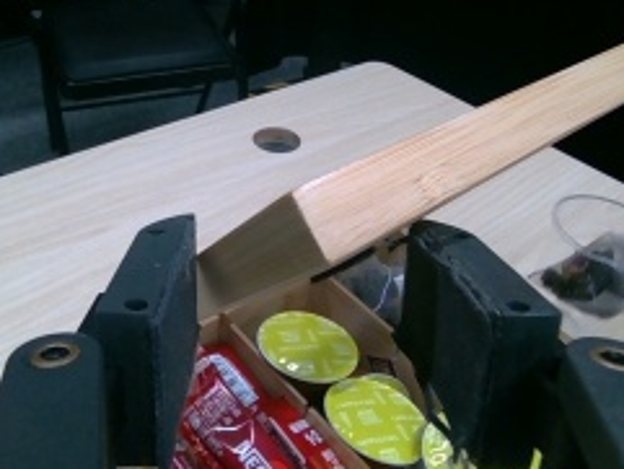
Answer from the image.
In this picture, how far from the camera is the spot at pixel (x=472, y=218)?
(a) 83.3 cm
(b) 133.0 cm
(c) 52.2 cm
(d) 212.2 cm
c
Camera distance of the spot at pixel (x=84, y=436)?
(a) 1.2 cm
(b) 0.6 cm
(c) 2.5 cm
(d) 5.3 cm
d
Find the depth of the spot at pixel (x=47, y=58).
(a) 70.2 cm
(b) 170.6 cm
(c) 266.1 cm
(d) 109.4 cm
d
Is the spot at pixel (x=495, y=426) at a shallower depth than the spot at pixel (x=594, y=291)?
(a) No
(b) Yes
b
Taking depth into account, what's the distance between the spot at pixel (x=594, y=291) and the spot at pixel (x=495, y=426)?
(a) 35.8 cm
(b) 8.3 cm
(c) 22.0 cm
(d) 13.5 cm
c
